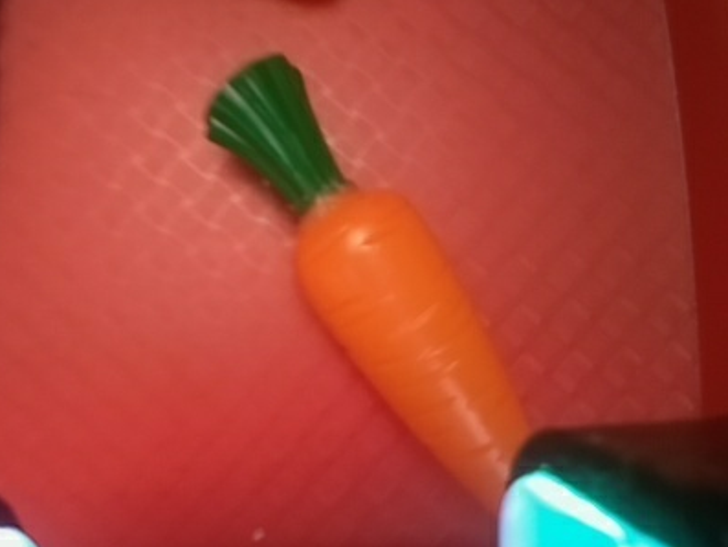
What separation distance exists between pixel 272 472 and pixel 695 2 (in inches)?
5.94

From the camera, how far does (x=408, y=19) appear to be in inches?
6.03

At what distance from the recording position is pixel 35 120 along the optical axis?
14.2cm

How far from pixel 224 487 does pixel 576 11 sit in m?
0.145

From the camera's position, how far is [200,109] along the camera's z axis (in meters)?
0.147

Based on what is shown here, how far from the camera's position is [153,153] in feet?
0.475

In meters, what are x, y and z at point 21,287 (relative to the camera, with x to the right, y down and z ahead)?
(-0.084, 0.003, 0.139)

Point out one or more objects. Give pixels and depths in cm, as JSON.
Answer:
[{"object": "carrot", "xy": [400, 323], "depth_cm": 13.6}]

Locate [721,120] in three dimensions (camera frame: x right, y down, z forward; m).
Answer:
(0.082, -0.035, 0.148)

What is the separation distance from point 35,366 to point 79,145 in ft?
0.184

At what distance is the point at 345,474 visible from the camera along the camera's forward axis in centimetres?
14.6

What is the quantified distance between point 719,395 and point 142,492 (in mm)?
141

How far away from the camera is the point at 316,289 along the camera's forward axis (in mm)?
139

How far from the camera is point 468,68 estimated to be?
154 millimetres

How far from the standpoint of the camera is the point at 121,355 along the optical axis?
0.141m
